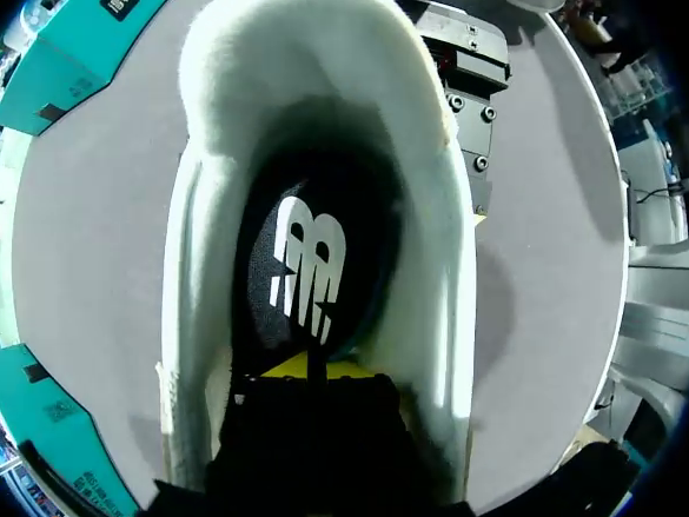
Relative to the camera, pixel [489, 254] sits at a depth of 0.139 m.
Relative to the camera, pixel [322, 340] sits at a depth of 0.103 m.
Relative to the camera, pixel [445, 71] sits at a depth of 0.067 m.
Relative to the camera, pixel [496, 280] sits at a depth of 0.140 m.
